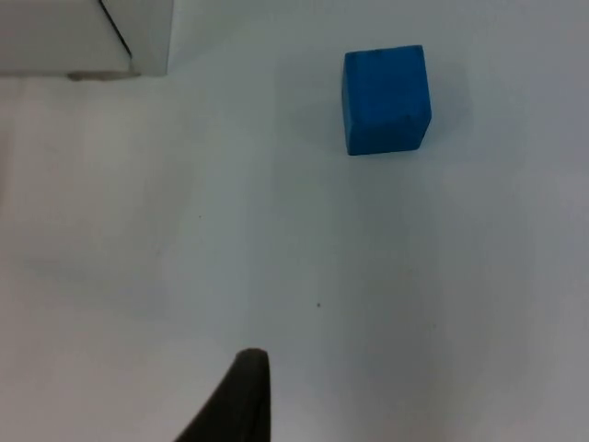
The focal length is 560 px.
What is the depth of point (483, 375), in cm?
34.3
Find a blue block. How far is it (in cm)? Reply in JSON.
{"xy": [386, 99], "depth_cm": 34.3}
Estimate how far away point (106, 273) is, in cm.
37.4
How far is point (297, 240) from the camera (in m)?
0.373
